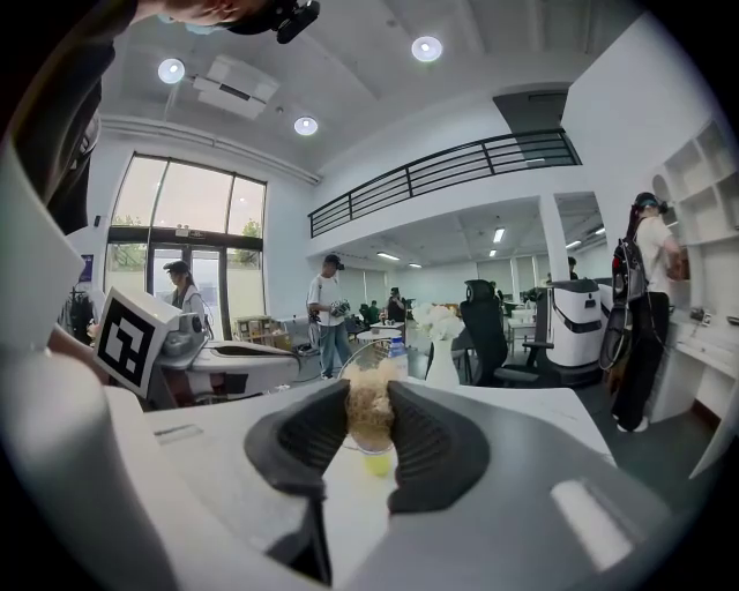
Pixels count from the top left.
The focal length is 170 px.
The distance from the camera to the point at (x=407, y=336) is 3.8 meters.
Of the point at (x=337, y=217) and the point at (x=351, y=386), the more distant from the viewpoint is the point at (x=337, y=217).
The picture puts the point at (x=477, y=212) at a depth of 2.8 meters.
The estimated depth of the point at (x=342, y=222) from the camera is 3.9 meters.
